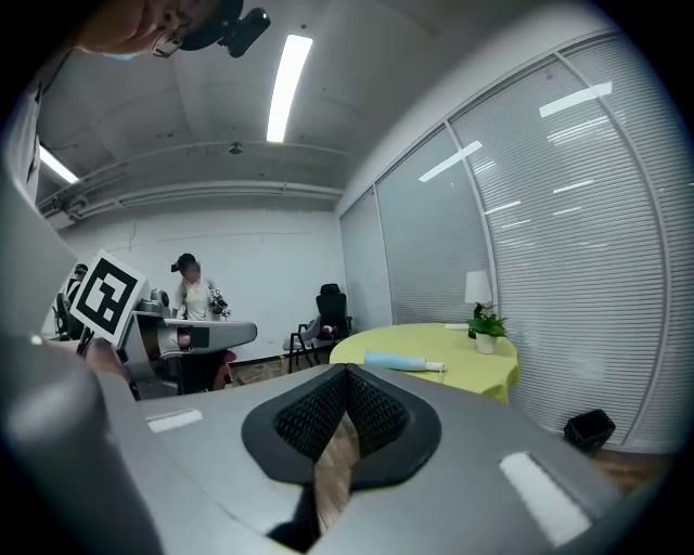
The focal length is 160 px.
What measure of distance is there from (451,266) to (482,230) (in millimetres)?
350

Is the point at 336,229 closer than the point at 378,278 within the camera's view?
No

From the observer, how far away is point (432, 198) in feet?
4.052

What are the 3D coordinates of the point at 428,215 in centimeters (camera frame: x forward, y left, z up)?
(128.9, -70.6, 55.5)

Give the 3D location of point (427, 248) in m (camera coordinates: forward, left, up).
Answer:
(1.342, -0.702, 0.264)

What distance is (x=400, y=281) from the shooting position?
5.460ft

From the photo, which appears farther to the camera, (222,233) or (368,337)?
(222,233)

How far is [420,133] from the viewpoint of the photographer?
1175 mm

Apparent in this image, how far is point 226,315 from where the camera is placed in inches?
51.85

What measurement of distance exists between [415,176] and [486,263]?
1.018 meters

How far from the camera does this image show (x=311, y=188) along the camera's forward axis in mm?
2378

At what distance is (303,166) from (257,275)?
6.895 ft

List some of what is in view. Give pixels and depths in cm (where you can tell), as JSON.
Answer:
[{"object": "umbrella", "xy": [399, 362], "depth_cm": 60.5}, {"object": "person", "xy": [192, 293]}]

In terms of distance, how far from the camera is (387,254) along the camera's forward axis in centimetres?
182.1

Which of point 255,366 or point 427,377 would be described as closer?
point 427,377

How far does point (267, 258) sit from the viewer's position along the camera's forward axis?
2.507 m

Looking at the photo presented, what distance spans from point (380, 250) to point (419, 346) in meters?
1.316

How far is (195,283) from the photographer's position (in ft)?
4.114
